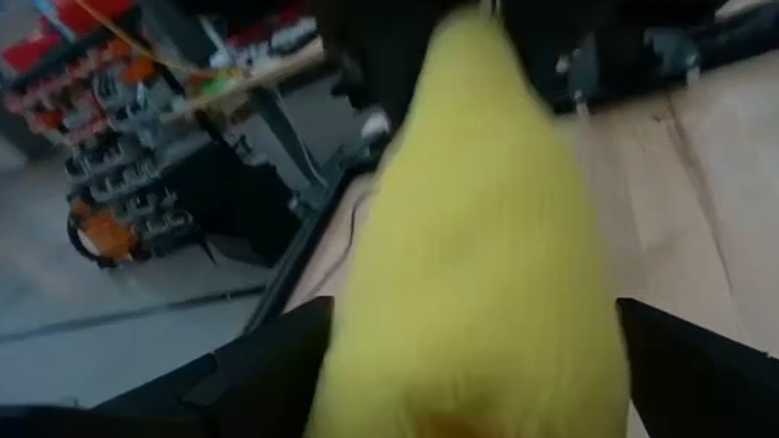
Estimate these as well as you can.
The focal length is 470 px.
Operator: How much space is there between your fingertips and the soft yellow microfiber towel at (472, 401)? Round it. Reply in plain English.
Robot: The gap is 2 inches.
